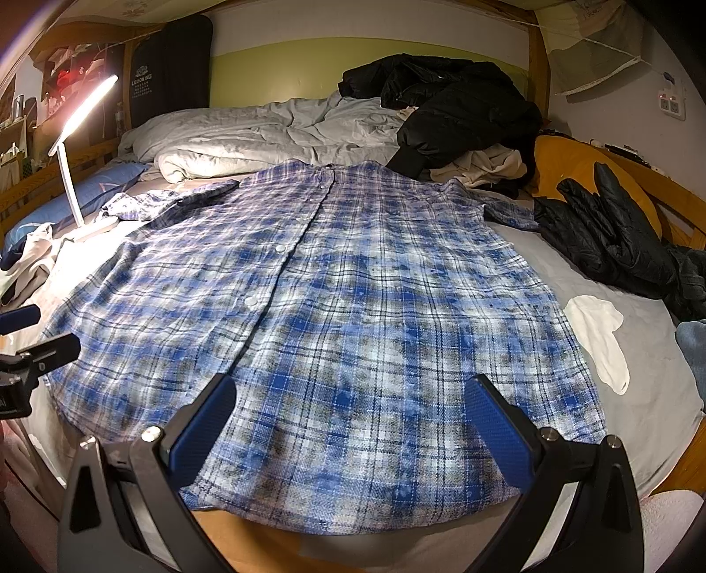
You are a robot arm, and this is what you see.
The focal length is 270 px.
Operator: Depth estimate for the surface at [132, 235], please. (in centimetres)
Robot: Close to 32.6 cm.
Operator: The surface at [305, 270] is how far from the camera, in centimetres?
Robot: I'd say 27.3 cm.
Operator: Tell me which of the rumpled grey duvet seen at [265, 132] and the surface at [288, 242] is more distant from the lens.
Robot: The rumpled grey duvet seen at [265, 132] sits farther back.
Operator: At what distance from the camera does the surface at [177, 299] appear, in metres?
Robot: It's roughly 0.226 m from the lens.
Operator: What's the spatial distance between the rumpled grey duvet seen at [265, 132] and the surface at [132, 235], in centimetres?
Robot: ~68.0 cm
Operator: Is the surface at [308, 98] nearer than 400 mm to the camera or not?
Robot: nope
